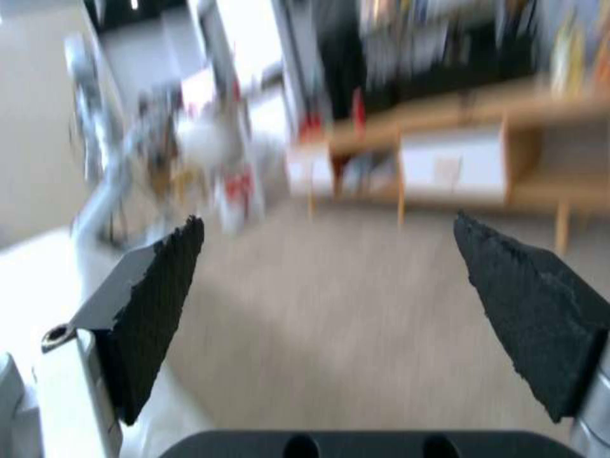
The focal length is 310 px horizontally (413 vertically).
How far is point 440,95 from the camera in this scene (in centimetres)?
147.0

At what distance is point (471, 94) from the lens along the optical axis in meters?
1.357

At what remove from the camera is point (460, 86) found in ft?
4.547

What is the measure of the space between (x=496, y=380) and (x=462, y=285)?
382 millimetres

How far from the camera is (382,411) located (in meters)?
0.863

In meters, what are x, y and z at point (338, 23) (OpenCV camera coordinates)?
(0.231, -1.109, 2.262)

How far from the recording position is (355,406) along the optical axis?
905 millimetres

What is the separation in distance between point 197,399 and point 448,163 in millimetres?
1211

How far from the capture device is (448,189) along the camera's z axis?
129.4 centimetres

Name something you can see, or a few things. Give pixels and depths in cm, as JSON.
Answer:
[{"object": "low wooden cabinet", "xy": [457, 159], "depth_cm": 123.0}]

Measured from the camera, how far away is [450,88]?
1423mm

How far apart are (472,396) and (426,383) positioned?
12.1 cm

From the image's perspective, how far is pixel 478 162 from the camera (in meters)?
1.166

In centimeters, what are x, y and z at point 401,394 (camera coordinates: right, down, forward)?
(27.2, 36.5, 88.6)
